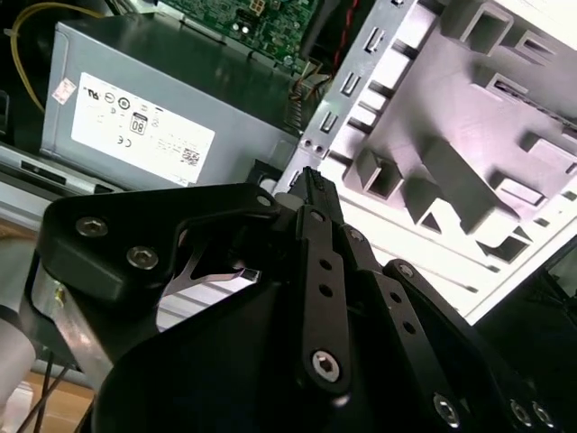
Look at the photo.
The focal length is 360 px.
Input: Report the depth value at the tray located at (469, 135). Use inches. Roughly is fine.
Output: Roughly 14 in
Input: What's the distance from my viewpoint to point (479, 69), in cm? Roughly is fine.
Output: Roughly 32 cm
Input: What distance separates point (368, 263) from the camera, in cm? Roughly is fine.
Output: Roughly 12 cm
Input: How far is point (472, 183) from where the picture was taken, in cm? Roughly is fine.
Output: Roughly 28 cm
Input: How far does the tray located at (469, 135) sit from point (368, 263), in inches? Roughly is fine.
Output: Roughly 12 in
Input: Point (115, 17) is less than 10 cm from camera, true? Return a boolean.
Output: False
